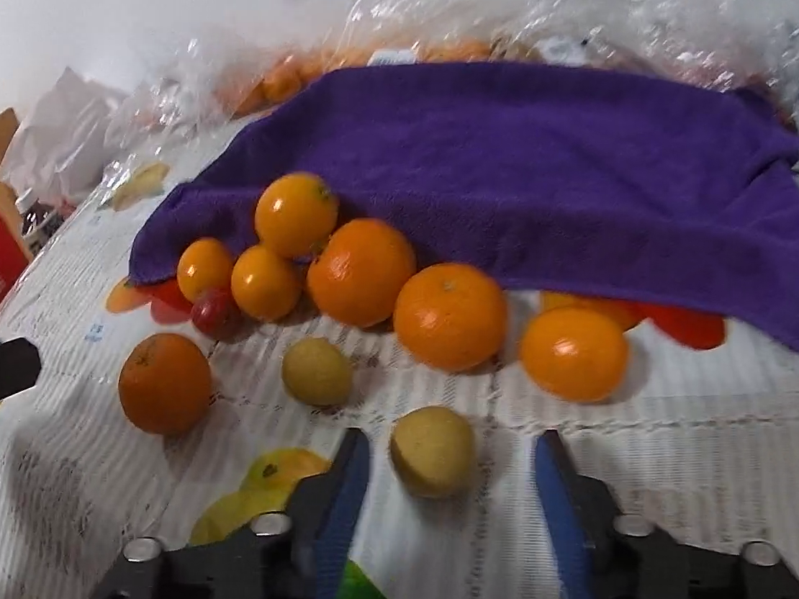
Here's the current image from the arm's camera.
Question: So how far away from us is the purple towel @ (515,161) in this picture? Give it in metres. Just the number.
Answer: 0.248

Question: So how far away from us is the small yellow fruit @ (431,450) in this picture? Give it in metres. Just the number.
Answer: 0.121

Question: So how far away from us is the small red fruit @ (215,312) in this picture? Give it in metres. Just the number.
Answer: 0.173

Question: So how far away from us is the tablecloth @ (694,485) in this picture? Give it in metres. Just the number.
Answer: 0.121

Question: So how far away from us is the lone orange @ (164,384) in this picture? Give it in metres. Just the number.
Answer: 0.134

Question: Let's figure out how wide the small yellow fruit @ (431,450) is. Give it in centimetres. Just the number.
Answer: 2.5

